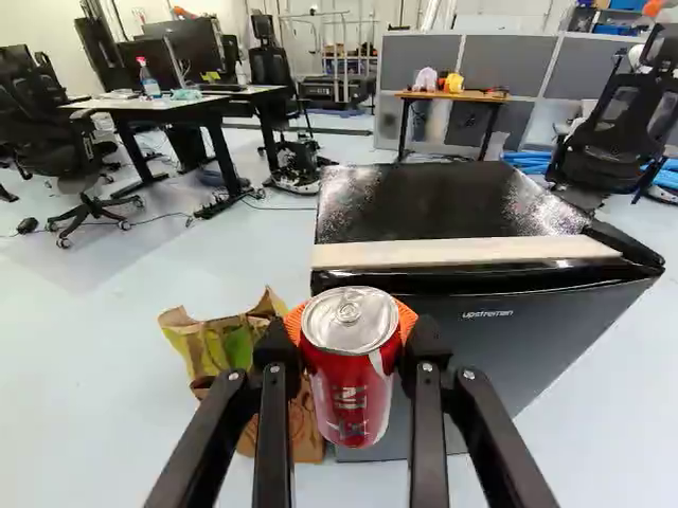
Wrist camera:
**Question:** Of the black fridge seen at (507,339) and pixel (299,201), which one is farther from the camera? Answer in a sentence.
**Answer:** Pixel (299,201) is deeper.

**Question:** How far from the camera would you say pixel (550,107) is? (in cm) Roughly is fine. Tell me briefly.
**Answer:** Depth: 256 cm.

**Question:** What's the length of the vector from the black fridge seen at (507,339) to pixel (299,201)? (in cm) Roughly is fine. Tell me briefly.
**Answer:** ~211 cm

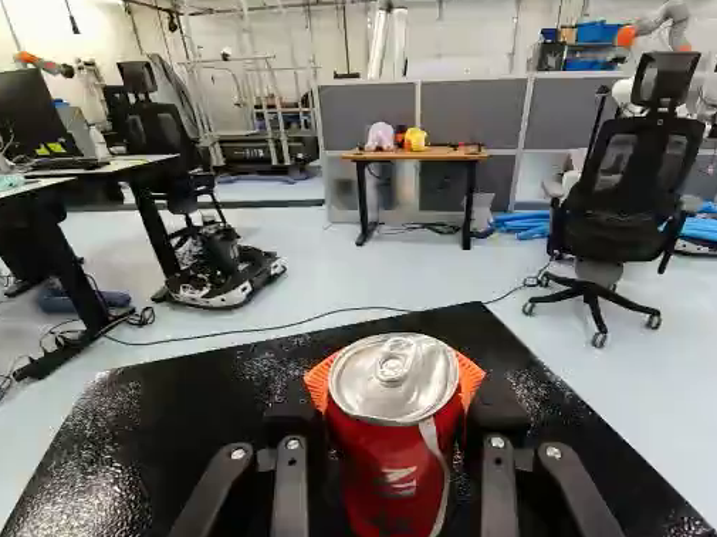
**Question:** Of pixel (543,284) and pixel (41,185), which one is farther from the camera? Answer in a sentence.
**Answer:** Pixel (543,284) is deeper.

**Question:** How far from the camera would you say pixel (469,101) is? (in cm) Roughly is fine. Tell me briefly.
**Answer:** Depth: 274 cm.

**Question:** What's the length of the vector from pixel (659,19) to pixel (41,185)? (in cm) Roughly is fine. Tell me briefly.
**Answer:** ~417 cm

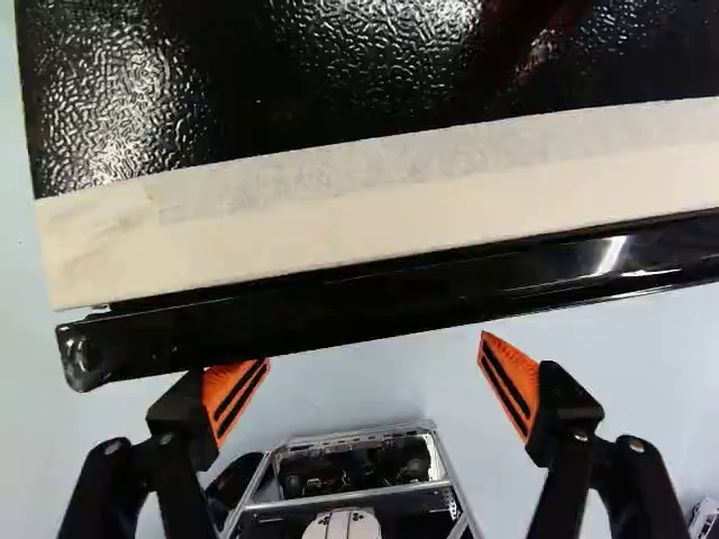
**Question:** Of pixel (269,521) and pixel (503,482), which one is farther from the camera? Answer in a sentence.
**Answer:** Pixel (503,482) is deeper.

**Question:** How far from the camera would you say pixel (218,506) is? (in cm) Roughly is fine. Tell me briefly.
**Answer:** Depth: 78 cm.

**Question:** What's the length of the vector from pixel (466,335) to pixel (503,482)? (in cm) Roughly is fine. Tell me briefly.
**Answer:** ~56 cm

